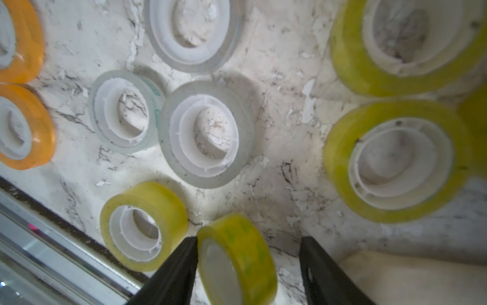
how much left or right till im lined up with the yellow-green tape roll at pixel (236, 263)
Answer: Left by 0.4cm.
